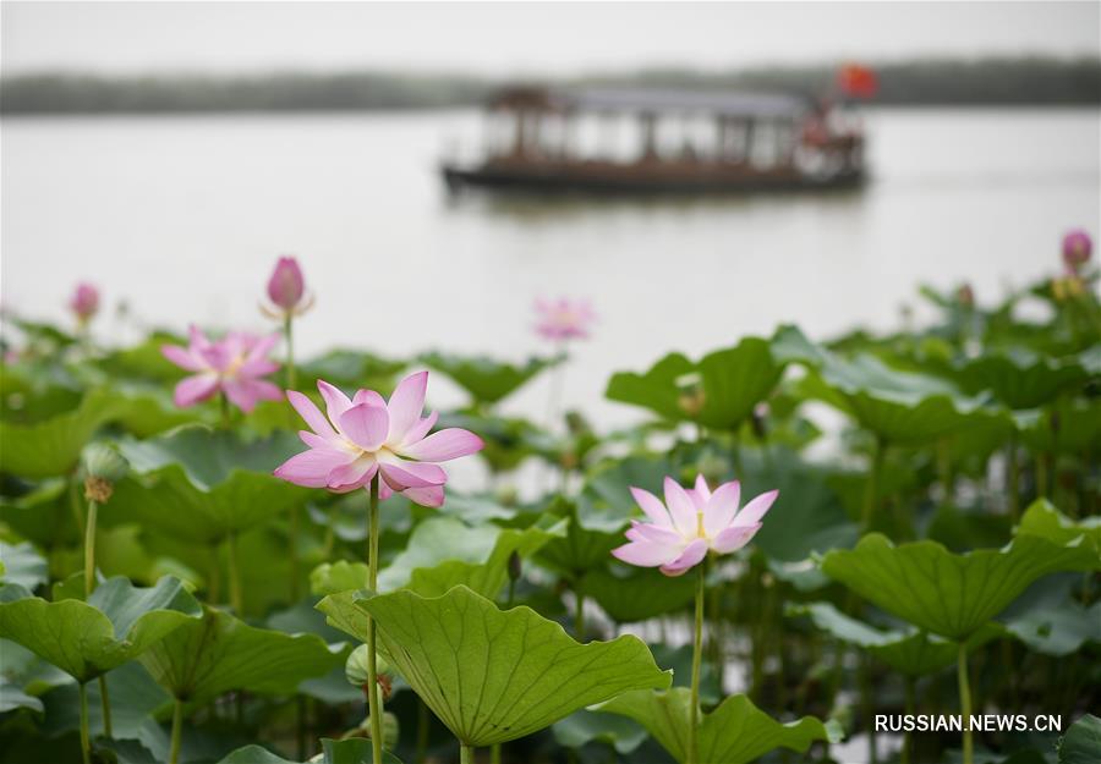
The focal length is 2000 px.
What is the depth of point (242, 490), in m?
2.456
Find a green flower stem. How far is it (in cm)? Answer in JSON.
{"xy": [87, 593], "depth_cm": 235.7}
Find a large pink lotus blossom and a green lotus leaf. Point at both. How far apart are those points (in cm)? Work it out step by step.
Large pink lotus blossom: at (376, 443), depth ≈ 222.8 cm
Green lotus leaf: at (492, 660), depth ≈ 225.4 cm
Offset in the image plane ≈ 27.8 cm
Depth offset = 225.4 - 222.8 = 2.6 cm
Distance = √(offset in the image plane² + depth offset²) = √(27.8² + 2.6²) = 27.9 cm
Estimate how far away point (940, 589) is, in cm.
238.4
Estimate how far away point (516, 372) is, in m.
2.758
